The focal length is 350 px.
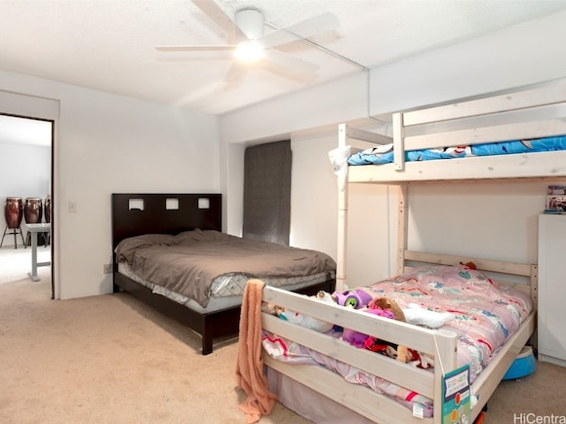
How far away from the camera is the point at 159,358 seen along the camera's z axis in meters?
2.52

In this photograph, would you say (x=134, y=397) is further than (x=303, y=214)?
No

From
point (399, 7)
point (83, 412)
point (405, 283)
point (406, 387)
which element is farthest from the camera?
point (405, 283)

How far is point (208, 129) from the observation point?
5.05 metres

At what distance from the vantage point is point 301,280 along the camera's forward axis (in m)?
3.17

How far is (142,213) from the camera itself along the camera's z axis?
435 centimetres

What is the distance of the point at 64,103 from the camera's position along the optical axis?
3.83m

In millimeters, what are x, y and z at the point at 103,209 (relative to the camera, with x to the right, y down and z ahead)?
(-2100, -35, 4121)

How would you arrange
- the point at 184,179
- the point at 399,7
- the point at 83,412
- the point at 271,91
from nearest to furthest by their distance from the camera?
the point at 83,412
the point at 399,7
the point at 271,91
the point at 184,179

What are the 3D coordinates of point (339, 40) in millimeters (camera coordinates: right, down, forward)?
(430, -1316, 2693)

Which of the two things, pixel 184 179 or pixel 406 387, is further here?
pixel 184 179

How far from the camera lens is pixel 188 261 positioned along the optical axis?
297 centimetres

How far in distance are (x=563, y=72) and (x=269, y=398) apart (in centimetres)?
276

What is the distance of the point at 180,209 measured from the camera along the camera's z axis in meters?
4.68

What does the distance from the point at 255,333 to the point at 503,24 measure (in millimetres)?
2655

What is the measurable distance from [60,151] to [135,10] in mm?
2237

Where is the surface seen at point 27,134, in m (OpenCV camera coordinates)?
(-4.73, -1.43, 6.52)

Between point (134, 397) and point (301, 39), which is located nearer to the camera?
point (134, 397)

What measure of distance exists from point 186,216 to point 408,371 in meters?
3.86

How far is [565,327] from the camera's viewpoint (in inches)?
93.5

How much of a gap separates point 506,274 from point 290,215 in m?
2.46

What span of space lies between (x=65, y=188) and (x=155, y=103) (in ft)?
4.94

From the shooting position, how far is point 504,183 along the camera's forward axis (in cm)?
273
